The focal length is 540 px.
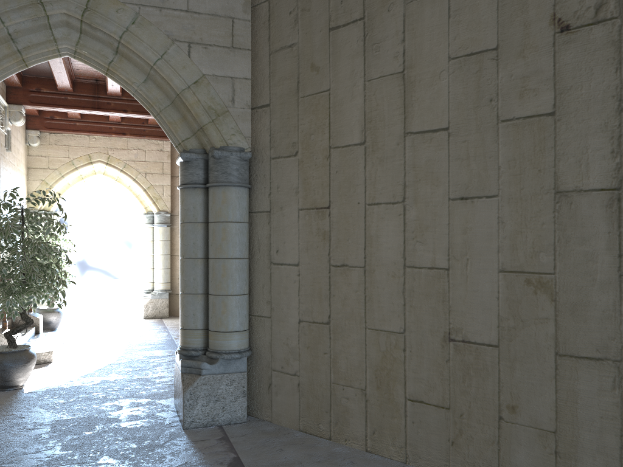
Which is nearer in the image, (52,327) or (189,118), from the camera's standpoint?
(189,118)

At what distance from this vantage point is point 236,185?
134 inches

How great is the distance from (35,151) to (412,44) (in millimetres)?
7291

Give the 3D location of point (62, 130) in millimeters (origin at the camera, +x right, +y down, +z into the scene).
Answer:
(-3809, -1965, 8259)

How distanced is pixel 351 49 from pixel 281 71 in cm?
55

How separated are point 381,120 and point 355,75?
33 centimetres

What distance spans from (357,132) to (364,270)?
77 centimetres

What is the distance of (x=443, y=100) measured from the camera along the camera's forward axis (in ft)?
8.63

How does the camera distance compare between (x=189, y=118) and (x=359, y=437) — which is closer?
(x=359, y=437)

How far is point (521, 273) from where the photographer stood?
2386 mm

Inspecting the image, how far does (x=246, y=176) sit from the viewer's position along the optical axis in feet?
11.4

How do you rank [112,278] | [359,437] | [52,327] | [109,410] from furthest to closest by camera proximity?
[112,278] > [52,327] > [109,410] > [359,437]

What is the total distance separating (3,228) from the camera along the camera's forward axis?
447cm

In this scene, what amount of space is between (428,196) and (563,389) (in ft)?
3.51

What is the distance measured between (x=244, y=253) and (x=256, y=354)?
679mm

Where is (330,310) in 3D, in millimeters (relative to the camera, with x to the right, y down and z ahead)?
(108, 301, 3127)

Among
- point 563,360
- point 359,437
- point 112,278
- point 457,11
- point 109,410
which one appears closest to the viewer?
point 563,360

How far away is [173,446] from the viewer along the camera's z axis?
3046mm

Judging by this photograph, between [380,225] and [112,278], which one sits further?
[112,278]

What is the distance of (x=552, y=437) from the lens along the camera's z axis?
230cm

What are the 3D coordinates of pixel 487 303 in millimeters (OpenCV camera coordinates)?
(812, 206, 2492)

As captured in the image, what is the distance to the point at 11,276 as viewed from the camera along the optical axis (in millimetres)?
4382

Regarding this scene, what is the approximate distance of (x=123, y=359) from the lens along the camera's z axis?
5519mm
